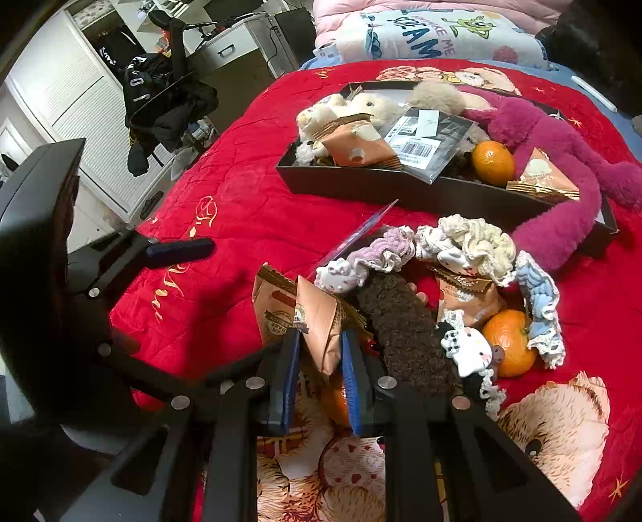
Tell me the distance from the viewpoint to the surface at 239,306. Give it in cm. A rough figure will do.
It's about 19 cm away.
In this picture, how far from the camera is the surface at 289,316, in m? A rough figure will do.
Roughly 0.15 m from the viewpoint.
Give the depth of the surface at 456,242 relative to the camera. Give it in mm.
Around 115 mm.
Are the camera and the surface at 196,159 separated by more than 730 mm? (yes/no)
Yes.
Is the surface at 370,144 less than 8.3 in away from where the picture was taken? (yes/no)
Yes.
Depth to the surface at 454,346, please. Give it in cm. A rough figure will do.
Maybe 9 cm.
